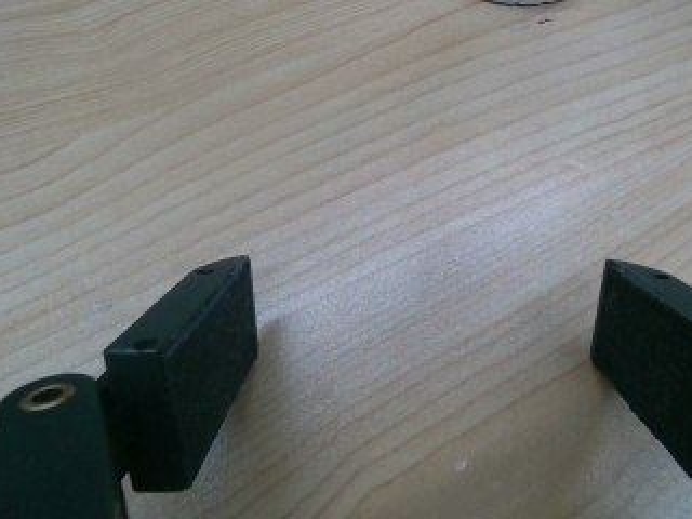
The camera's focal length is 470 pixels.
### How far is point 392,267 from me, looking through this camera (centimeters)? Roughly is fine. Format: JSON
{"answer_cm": 12}

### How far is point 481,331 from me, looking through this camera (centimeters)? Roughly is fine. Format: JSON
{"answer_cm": 11}

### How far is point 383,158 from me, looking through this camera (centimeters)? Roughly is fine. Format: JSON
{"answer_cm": 14}

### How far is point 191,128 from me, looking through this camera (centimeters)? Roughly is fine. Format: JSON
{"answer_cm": 15}

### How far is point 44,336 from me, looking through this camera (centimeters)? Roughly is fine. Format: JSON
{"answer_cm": 11}

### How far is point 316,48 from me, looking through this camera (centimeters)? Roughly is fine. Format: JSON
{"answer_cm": 16}

